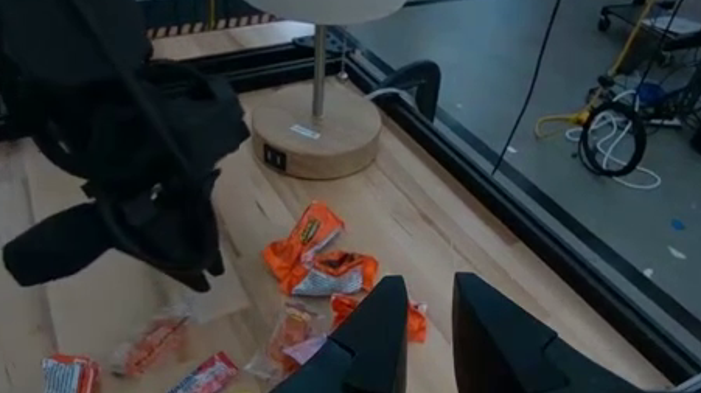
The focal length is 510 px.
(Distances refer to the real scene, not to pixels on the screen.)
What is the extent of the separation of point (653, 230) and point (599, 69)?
1284 millimetres

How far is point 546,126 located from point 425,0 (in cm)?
148.2

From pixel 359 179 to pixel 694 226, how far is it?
69.76 inches

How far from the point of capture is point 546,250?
450 mm

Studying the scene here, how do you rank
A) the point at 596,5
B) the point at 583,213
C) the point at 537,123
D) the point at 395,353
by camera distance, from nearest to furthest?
the point at 395,353
the point at 583,213
the point at 537,123
the point at 596,5

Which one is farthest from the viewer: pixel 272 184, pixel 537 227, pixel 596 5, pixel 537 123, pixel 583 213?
pixel 596 5

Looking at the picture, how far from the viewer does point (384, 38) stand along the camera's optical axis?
2.832 meters

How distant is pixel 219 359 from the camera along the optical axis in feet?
1.164

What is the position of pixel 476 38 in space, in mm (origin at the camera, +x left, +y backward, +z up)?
(-733, -2921, 919)

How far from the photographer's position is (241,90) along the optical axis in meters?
0.637

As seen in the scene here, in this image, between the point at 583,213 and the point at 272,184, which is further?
the point at 583,213

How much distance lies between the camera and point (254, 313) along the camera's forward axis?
39.3 cm

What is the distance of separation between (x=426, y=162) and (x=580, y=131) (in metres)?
1.871

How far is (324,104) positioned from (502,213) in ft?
0.751

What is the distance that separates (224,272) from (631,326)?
12.67 inches

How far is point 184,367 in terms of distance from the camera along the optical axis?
355 mm

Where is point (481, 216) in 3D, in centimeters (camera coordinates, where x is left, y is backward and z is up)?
(-13.0, -49.7, -2.0)

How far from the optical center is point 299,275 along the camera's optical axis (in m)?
0.413

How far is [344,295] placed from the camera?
39.7 cm

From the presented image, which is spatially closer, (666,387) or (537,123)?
(666,387)

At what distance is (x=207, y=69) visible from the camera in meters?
0.651

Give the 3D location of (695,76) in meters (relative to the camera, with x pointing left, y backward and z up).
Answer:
(-1.657, -2.357, 0.575)

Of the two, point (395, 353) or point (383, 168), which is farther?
point (383, 168)
